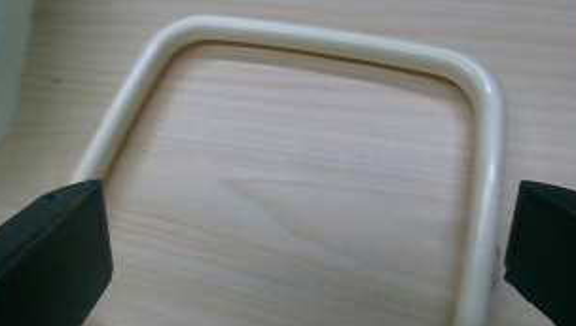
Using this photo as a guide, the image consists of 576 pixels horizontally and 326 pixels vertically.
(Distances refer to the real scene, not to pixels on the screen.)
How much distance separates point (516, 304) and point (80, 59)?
227mm

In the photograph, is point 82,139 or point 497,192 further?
point 82,139

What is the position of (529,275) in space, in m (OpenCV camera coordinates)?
(0.050, 0.023, 0.087)

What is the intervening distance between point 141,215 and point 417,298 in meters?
0.11

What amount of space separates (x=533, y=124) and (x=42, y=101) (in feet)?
0.75

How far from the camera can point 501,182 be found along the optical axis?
6.33 inches

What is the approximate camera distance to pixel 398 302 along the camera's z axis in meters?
0.15

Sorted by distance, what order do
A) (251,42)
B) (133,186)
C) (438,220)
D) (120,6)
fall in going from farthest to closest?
(120,6)
(251,42)
(133,186)
(438,220)

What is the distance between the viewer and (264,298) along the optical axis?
153mm

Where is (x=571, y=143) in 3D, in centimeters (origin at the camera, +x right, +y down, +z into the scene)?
(11.1, -0.8, 16.5)

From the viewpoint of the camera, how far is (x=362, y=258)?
0.508ft

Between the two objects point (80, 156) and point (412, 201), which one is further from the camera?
point (80, 156)

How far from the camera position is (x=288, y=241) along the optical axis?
161 millimetres

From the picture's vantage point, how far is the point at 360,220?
0.529ft

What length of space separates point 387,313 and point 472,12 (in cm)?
14.5

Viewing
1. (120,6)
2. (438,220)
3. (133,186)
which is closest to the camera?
(438,220)

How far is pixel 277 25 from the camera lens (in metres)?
0.20

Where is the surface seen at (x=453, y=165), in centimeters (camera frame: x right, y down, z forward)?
(6.6, 0.1, 16.7)

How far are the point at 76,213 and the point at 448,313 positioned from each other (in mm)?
124

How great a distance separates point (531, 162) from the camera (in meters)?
0.16

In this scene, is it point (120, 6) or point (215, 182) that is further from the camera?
point (120, 6)

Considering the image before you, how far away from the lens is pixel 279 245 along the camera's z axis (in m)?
0.16

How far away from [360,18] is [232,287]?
141mm
